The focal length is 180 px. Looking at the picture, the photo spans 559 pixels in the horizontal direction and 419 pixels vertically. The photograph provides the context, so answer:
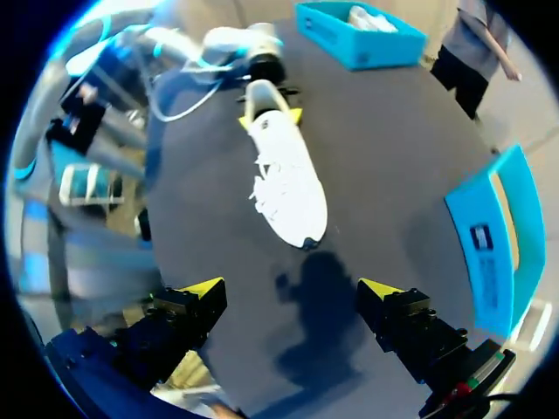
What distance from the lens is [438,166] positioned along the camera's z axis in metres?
0.303

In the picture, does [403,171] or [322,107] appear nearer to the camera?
[403,171]

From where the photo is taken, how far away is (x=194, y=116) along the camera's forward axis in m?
0.406

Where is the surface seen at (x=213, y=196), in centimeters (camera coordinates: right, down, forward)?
(-16.0, -3.7, 35.0)

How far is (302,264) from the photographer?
308 millimetres

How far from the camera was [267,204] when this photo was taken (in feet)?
0.873

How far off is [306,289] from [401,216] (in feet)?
0.718

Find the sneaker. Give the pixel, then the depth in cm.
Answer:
(283, 188), 25.7 cm

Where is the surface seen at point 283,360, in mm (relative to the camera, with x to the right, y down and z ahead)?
(-17, 288, 277)

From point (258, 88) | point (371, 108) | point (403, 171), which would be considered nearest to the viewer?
point (258, 88)

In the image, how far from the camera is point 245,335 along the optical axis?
0.295 m

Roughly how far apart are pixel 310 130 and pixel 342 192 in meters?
0.147

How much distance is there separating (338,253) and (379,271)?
8.3 cm

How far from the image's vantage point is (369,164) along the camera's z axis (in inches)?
12.72

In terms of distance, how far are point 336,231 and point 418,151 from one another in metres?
0.261

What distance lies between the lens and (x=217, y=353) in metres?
0.291

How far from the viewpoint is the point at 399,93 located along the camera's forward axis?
0.346 meters

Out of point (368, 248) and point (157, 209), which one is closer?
point (368, 248)
